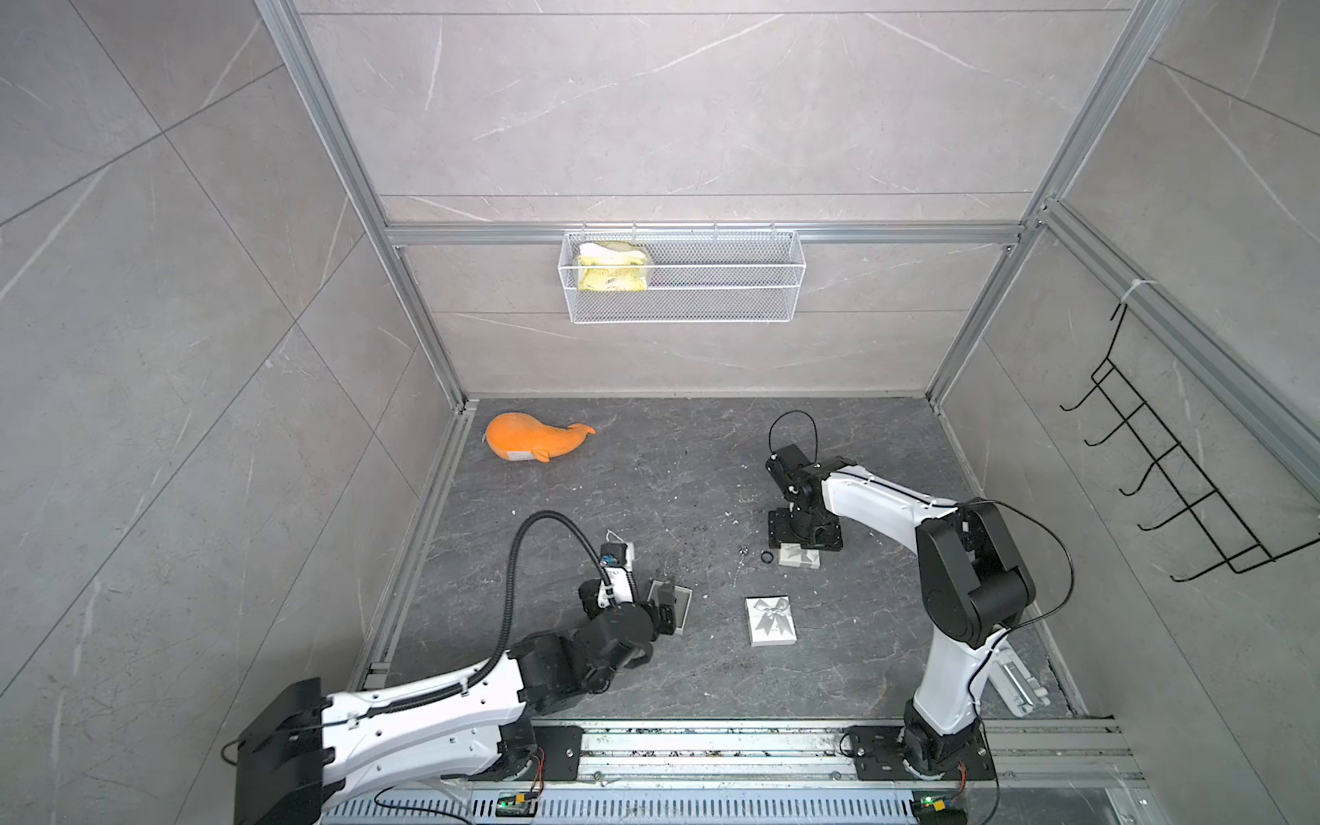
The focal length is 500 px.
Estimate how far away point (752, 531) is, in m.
0.995
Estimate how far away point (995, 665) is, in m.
0.820
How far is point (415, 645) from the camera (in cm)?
86.1
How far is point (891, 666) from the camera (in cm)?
83.7
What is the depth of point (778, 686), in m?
0.814
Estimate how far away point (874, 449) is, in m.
1.133
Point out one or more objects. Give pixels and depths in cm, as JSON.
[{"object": "orange plush whale", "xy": [520, 437], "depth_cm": 105.6}]
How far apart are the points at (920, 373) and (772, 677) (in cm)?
81.9
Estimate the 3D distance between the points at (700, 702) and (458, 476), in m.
0.674
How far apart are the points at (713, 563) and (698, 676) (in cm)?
20.4
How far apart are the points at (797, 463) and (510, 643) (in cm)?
48.9
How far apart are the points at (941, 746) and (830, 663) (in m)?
0.220
